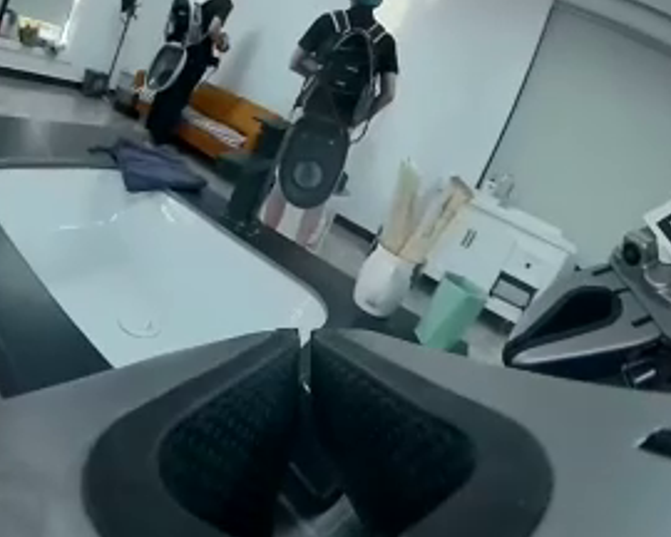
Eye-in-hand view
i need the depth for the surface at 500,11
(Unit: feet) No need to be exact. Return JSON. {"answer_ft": 8}
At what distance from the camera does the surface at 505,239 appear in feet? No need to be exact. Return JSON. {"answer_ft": 8}
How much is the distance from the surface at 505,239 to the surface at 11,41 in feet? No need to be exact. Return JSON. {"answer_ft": 16}
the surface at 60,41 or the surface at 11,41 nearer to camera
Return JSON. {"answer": "surface at 11,41"}
